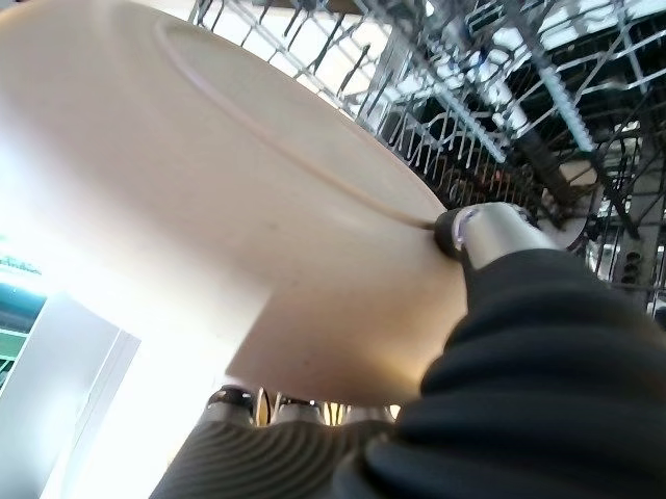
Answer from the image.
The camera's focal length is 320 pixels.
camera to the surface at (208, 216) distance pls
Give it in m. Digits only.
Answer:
0.069
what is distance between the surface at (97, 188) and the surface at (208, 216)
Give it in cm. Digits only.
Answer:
2.2
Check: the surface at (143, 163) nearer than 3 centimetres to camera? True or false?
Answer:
False
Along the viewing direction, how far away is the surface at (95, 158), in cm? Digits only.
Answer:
6.6
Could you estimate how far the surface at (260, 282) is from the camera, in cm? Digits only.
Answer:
7.2
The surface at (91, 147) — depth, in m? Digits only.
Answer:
0.066
